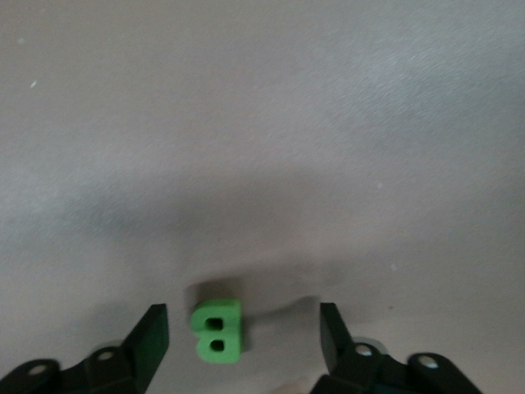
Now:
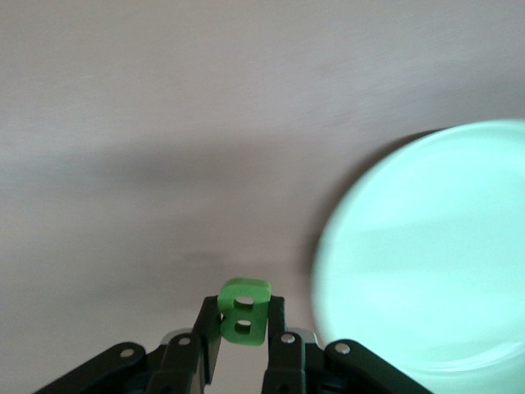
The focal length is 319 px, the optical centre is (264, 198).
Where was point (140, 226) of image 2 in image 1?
[323, 147]
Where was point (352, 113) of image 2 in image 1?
out of view
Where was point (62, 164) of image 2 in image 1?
[206, 71]
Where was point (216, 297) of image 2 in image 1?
on the gripper
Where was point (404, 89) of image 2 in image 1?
out of view
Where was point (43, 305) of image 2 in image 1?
[187, 287]
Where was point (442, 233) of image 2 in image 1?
out of view
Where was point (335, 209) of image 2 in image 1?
out of view
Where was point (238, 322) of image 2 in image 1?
moved
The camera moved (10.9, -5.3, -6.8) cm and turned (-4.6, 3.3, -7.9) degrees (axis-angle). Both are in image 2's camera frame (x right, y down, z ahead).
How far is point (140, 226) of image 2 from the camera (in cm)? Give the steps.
In image 1: (323, 147)
Lens distortion: small
Without the rotation = (323, 147) rotated by (4.6, -3.3, 7.9) degrees = (313, 128)
Shift in x = 313 − 140 = 173 px
Pixels from centre = 313 − 264 = 49 px
Depth = (focal length × move right − pixels from centre × move ahead) / shift = (319 × 10.9 − 49 × (-6.8)) / 173 = (3477.1 − (-333.2)) / 173 = 3810.3 / 173 = 22.0 cm
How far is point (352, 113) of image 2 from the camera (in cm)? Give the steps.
In image 1: out of view, so can't triangulate
Depth by eye ≈ 20.2 cm
